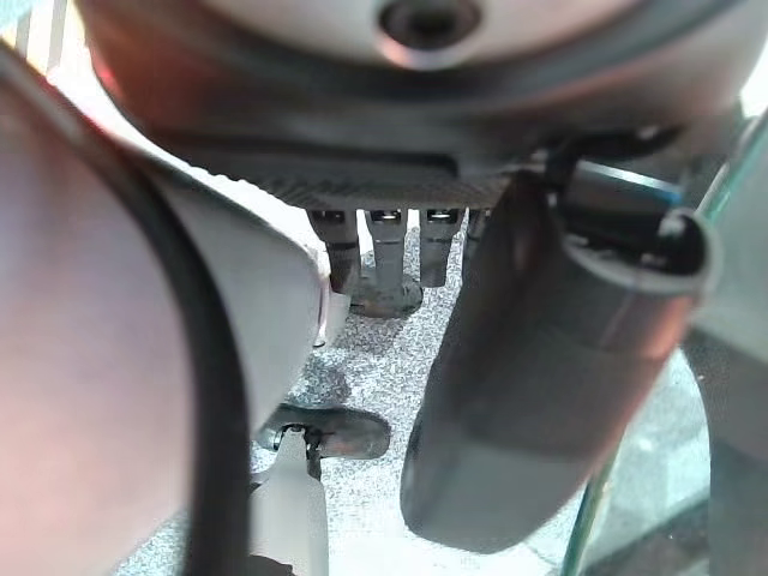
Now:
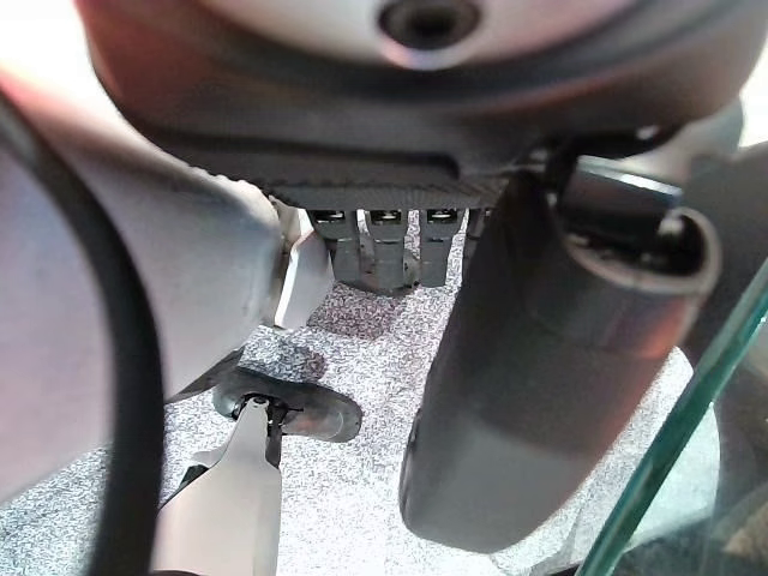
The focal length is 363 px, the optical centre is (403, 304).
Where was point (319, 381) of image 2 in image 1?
[346, 404]
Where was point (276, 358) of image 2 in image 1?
[304, 390]
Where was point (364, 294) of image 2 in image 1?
[373, 320]
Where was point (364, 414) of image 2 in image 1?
[391, 429]
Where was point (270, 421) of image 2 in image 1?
[308, 446]
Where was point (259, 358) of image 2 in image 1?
[290, 392]
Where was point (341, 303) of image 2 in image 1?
[354, 331]
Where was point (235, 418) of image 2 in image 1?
[277, 447]
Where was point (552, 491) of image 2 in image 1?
on the gripper
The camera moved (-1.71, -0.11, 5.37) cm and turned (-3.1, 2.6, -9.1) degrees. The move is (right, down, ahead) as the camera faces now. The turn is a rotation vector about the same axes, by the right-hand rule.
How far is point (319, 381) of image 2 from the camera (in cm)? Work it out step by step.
Match in image 1: (346, 404)
Lens distortion: small
With the camera's turn undone = (346, 404) rotated by (3.1, -2.6, 9.1) degrees = (316, 373)
Parallax in y = 373 - 381 = -8 px, too small to triangulate
Depth ≈ 50.8 cm
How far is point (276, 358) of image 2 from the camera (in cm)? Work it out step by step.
Match in image 1: (304, 390)
Lens distortion: small
With the camera's turn undone = (304, 390) rotated by (3.1, -2.6, 9.1) degrees = (276, 353)
Parallax in y = 353 - 358 = -5 px, too small to triangulate
Depth ≈ 49.4 cm
